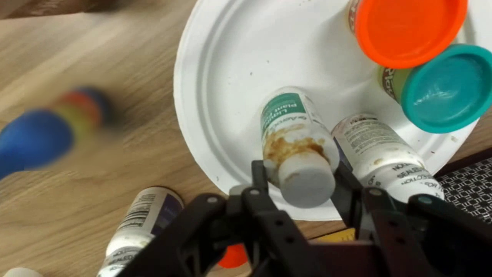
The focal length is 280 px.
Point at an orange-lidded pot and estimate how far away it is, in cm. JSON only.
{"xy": [411, 30], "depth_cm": 14.4}
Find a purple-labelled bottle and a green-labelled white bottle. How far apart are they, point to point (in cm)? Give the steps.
Purple-labelled bottle: at (144, 219), depth: about 21.8 cm
Green-labelled white bottle: at (288, 126), depth: about 15.7 cm
Gap across the image: about 12.3 cm
Depth gap = 21.8 - 15.7 = 6.1 cm
Distance = sqrt(gap across the image^2 + depth gap^2) = sqrt(12.3^2 + 6.1^2) = 13.7 cm
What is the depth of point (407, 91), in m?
0.161
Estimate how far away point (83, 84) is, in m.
0.215
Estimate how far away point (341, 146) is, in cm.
20.4
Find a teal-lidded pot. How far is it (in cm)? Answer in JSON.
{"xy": [448, 90], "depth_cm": 16.3}
